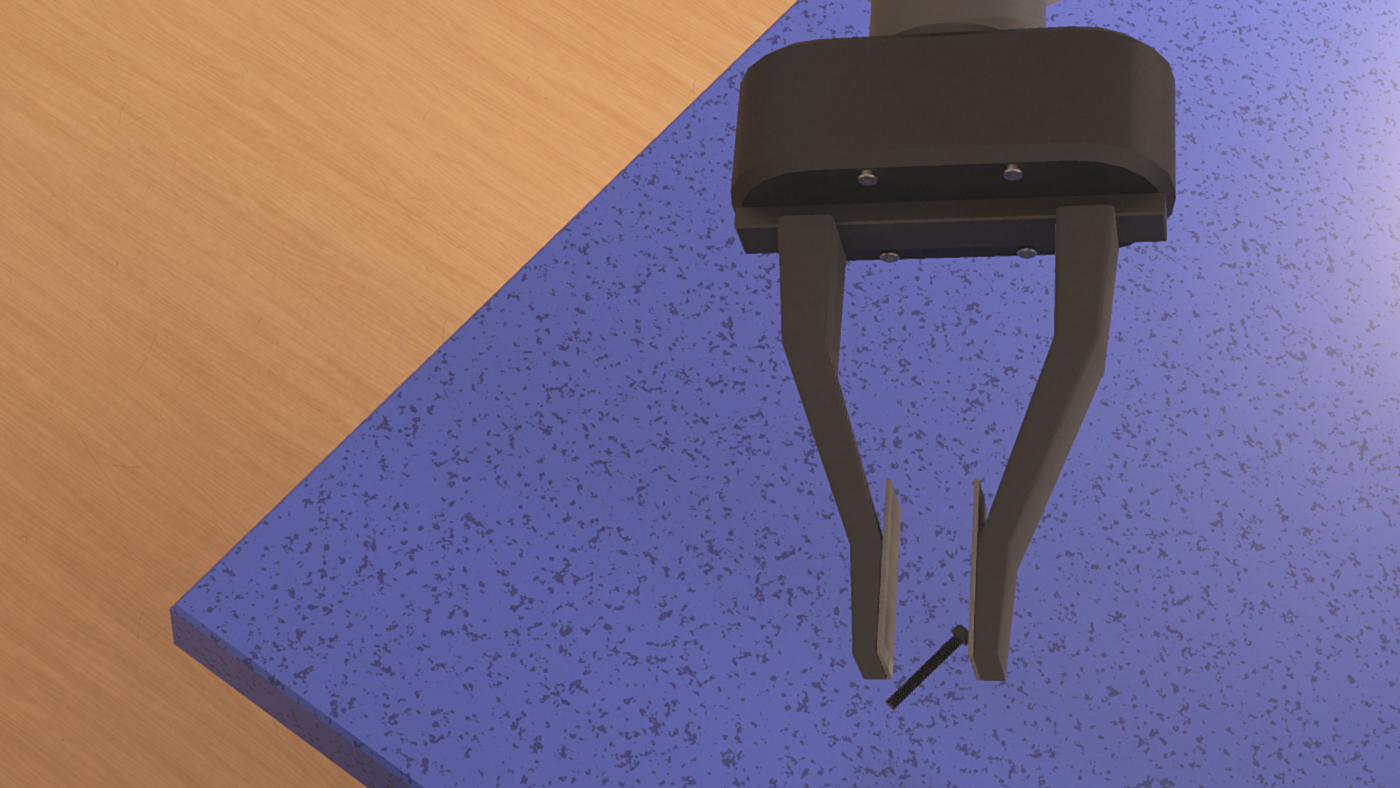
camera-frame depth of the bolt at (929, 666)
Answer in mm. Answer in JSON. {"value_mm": 508}
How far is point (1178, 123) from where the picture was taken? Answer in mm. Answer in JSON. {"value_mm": 1016}
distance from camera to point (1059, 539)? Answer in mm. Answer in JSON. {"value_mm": 883}
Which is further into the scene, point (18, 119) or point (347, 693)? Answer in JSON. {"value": "point (18, 119)"}
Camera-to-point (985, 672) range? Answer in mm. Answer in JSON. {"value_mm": 508}
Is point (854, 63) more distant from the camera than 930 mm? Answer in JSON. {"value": false}
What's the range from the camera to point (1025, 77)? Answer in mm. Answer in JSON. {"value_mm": 540}
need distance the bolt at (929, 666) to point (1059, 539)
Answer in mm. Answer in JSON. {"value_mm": 385}
